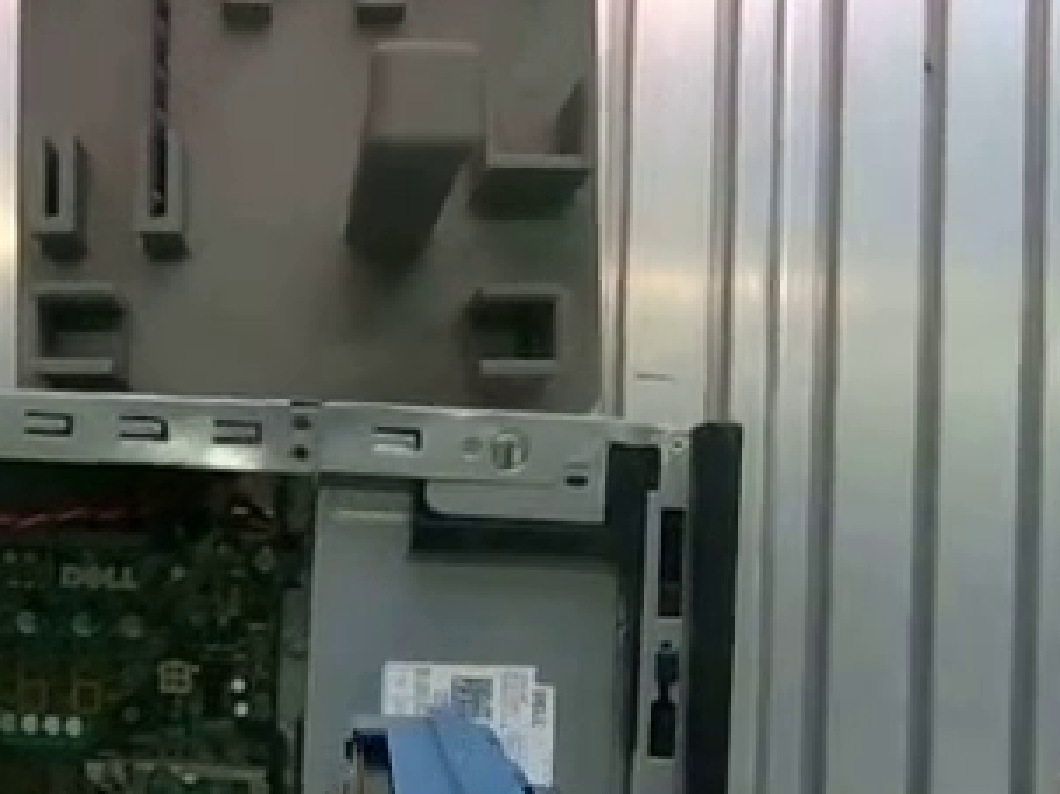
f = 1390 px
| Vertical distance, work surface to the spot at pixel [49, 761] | 0.021 metres |
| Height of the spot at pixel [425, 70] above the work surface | 0.148 metres |
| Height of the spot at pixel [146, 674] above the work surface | 0.021 metres |
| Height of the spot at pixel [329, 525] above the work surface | 0.161 metres |
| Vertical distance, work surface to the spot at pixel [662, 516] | 0.170 metres |
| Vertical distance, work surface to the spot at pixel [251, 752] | 0.025 metres |
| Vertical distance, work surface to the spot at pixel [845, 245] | 0.000 metres |
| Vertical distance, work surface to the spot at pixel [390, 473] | 0.173 metres |
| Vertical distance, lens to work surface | 0.502 metres |
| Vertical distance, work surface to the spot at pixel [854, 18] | 0.000 metres |
